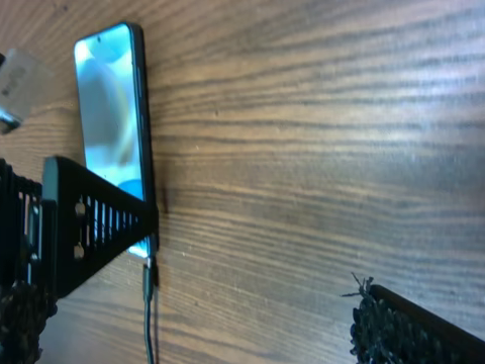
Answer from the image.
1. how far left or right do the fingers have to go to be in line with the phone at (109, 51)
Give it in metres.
0.064 metres to the left
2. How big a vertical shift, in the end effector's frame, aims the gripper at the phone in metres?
0.059 metres up
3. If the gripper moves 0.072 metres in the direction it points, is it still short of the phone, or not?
yes
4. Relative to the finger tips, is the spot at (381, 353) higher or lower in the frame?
lower
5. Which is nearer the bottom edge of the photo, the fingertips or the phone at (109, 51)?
the fingertips
